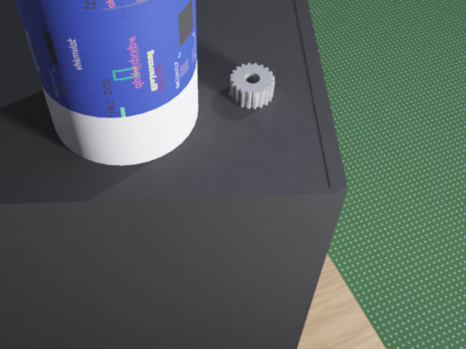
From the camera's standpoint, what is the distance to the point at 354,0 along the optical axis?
2721mm

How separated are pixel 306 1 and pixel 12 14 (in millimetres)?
209

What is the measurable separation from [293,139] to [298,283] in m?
0.118

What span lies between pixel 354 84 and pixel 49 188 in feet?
7.140

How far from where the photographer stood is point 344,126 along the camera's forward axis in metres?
2.260

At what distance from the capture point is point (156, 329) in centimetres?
47.3

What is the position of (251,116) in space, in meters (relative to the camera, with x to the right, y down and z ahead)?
(0.011, -0.036, 0.368)

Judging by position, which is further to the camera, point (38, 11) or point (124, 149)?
point (124, 149)

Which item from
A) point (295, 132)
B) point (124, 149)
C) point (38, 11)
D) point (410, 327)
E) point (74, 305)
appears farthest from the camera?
point (410, 327)

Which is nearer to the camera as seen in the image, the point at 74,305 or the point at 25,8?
the point at 25,8

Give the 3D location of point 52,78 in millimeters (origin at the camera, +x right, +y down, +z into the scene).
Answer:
(-91, -48, 300)

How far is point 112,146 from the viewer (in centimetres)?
32.9

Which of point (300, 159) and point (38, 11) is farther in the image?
point (300, 159)

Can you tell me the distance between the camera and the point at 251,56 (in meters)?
0.401

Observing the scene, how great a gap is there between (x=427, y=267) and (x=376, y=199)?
0.955ft

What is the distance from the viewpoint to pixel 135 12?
0.262 m

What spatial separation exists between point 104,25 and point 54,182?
10.9cm

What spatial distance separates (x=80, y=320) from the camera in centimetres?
45.1

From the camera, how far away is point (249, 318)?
0.466 metres

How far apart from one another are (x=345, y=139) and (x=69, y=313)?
1873 millimetres

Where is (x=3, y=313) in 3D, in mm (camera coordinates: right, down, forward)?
(-166, 101, 434)

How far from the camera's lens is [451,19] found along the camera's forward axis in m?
2.658

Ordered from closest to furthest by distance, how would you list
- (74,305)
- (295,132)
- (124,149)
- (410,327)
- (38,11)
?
(38,11) < (124,149) < (295,132) < (74,305) < (410,327)
